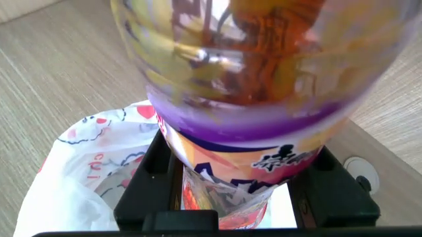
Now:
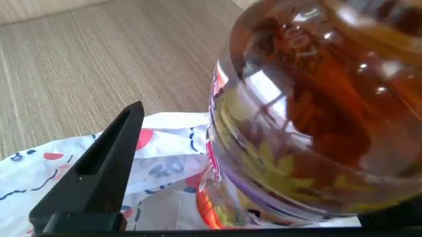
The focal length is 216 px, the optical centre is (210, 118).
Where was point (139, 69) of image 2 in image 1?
[115, 49]
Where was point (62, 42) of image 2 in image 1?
[47, 36]
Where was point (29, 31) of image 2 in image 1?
[15, 30]
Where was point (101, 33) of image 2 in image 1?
[76, 25]
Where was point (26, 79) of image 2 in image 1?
[31, 69]
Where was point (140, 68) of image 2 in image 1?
[116, 49]
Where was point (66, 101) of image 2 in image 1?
[68, 80]
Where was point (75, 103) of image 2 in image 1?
[76, 80]
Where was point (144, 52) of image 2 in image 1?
[115, 36]
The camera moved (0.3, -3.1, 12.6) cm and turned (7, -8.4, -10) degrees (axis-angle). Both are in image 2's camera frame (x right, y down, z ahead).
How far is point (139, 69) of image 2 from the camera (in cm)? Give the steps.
In image 1: (115, 49)
Lens distortion: small
Without the rotation = (115, 49) rotated by (-7, 8.4, 10) degrees = (163, 68)
Parallax in x = 163 - 139 = 24 px
Pixels from centre = 163 - 210 = -47 px
Depth = (focal length * move right - pixels from centre * move ahead) / parallax = (216 * 0.3 - (-47) * 12.6) / 24 = (64.8 - (-592.2)) / 24 = 657 / 24 = 27.4 cm
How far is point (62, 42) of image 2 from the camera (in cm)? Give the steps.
In image 1: (47, 36)
Lens distortion: small
Without the rotation = (47, 36) rotated by (-7, 8.4, 10) degrees = (109, 50)
Parallax in x = 109 - 62 = 47 px
Pixels from centre = 109 - 210 = -101 px
Depth = (focal length * move right - pixels from centre * move ahead) / parallax = (216 * 0.3 - (-101) * 12.6) / 47 = (64.8 - (-1272.6)) / 47 = 1337.4 / 47 = 28.5 cm
